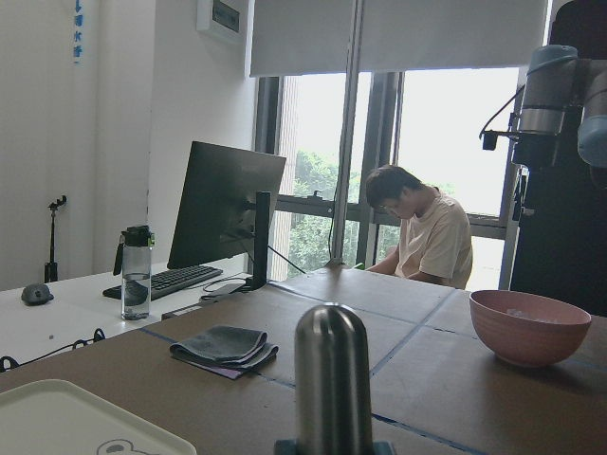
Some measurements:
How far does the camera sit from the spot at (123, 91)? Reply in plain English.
That's 231.3 centimetres.
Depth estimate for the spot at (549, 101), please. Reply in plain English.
Roughly 79.4 centimetres.
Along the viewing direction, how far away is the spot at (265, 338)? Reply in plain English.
Looks like 73.1 centimetres.
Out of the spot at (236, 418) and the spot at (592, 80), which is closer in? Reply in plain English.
The spot at (236, 418) is closest.
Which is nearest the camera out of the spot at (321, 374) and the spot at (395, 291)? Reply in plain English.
The spot at (321, 374) is the nearer one.
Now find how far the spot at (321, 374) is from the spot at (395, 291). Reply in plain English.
roughly 109.4 centimetres
